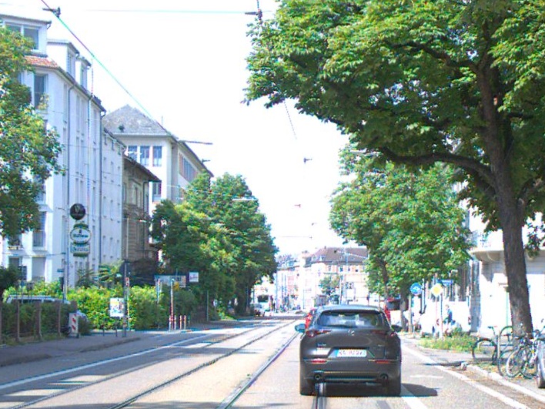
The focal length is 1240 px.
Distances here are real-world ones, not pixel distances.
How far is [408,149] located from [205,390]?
39.3 ft

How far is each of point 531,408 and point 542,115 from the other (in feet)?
36.8

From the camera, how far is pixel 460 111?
29758mm

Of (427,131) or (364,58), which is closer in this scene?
(364,58)

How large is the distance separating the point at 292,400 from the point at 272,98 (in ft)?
41.7

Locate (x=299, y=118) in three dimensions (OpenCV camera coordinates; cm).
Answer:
(71, -208, 3197)

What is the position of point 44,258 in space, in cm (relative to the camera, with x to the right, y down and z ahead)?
(-1405, 320, 7801)

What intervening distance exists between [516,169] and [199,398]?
1246 cm

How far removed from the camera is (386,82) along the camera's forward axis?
31.2m

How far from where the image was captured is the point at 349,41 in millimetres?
27367

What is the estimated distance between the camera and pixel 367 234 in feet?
242

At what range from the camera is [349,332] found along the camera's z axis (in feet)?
67.7

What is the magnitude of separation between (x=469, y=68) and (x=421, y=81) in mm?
1183

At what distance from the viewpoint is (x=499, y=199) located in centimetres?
2971

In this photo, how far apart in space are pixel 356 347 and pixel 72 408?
4801 millimetres

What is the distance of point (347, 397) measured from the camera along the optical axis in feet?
69.7

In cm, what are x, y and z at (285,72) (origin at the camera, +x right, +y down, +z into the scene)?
(33, -316, 3161)

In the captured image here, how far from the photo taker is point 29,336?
1884 inches

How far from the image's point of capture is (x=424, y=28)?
25620 millimetres
